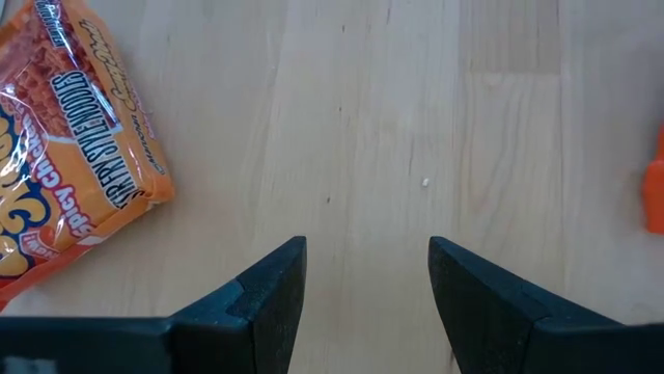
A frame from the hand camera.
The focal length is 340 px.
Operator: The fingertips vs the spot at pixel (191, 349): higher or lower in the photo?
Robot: Higher.
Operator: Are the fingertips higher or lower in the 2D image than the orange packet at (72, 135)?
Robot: Lower.
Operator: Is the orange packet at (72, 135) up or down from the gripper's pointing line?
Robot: Up.
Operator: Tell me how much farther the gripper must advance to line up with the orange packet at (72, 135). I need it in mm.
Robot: 54mm.
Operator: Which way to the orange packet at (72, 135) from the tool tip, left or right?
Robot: Left.
